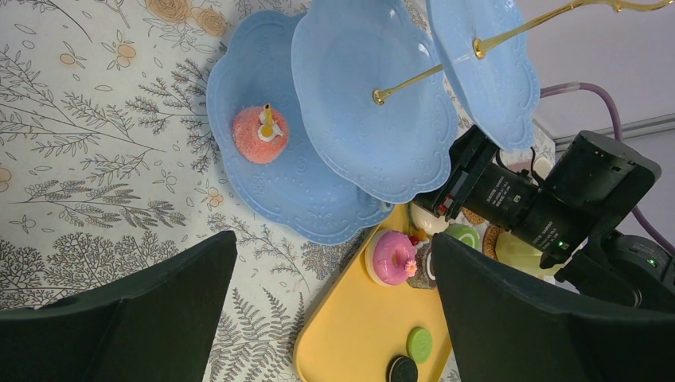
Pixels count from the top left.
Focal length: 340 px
The estimated width of the pink pastry seen at [390, 251] is 6 cm.
From the viewpoint of this photo, the pink pastry seen at [390, 251] is 40 cm away.
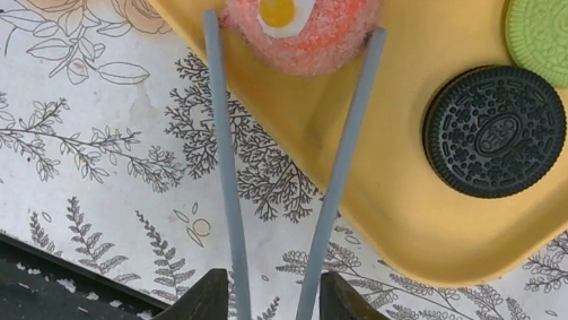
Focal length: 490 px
The estimated width of the black cookie is 5 cm.
From the viewpoint of this photo, the pink sugared doughnut is 15 cm away.
